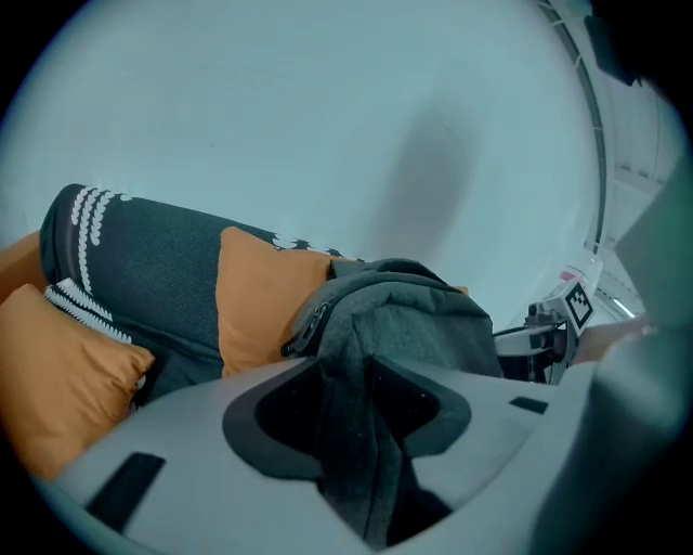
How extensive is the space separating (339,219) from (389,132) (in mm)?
194

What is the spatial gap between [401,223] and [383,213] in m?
0.05

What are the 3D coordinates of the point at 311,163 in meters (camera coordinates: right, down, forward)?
(-0.062, -0.198, 0.246)

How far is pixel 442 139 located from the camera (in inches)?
10.13

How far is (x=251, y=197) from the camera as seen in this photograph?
250 mm

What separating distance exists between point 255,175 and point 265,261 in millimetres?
173

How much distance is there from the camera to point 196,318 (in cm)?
25.3

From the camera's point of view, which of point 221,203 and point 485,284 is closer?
point 221,203

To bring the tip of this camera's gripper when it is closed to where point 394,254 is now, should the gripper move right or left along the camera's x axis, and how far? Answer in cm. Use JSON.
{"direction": "right", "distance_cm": 10.2}

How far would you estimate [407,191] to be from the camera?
305 mm

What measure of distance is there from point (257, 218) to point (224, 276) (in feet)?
0.46

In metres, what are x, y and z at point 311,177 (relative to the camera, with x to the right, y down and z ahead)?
(-0.063, -0.176, 0.258)

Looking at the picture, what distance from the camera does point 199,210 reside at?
0.23m

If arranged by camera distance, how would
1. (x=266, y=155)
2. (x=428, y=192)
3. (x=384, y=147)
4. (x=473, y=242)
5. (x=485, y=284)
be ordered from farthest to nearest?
1. (x=485, y=284)
2. (x=473, y=242)
3. (x=428, y=192)
4. (x=384, y=147)
5. (x=266, y=155)

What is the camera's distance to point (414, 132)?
0.806 feet

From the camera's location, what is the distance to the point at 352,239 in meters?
0.33

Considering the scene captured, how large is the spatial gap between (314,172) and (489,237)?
53.9 centimetres

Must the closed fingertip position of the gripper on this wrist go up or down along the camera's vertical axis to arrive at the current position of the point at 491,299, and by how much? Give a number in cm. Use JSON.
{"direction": "down", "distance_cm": 4.2}

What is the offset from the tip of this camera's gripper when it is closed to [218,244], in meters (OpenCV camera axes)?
(-0.225, -0.109, 0.122)

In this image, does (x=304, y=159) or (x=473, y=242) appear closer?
(x=304, y=159)

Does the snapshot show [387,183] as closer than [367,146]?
No

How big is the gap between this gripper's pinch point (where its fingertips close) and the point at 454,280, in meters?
0.48

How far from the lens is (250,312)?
0.19 meters

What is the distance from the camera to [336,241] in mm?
323

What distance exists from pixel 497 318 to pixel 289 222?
3.228ft

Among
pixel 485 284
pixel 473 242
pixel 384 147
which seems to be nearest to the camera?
pixel 384 147

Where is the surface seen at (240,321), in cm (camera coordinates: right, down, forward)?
(-13.8, 5.8, 18.8)
